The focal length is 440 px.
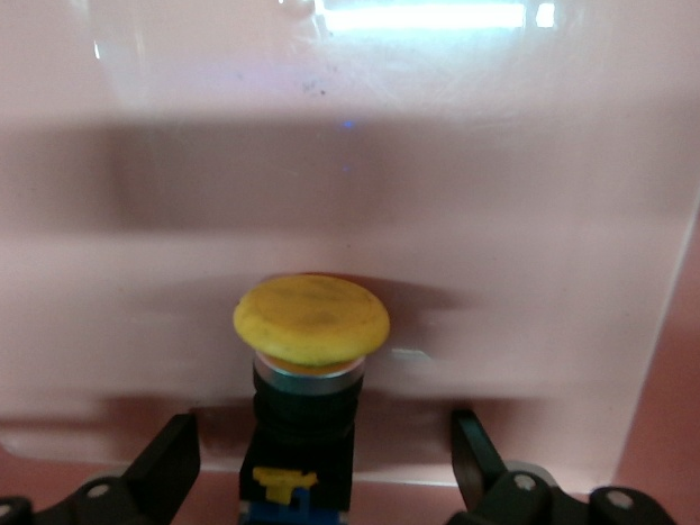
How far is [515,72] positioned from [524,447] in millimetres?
119

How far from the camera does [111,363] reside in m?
0.145

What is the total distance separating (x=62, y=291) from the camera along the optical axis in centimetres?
13.7

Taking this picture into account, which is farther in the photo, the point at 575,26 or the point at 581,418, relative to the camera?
the point at 581,418

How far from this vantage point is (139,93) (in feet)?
0.376

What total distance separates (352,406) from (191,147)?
0.276 feet

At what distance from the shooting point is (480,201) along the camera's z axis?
119mm

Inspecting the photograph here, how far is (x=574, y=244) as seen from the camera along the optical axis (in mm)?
121

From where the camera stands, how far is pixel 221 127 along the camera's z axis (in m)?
0.117

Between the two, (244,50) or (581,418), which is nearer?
(244,50)

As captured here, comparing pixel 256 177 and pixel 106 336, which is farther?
pixel 106 336

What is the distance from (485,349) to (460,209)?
4.6 cm

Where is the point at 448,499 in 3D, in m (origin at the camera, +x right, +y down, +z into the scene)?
(0.035, 0.084, 0.152)

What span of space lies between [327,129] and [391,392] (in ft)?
0.278

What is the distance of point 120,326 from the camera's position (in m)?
0.140

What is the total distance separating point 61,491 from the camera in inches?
6.28

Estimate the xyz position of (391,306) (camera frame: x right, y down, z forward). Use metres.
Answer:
(0.013, 0.013, 0.132)

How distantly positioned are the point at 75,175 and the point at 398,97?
3.67 inches

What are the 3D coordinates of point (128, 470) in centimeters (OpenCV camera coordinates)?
(-5.9, 5.6, 11.6)

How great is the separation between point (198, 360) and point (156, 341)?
0.048ft

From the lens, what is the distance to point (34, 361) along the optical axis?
0.146 m
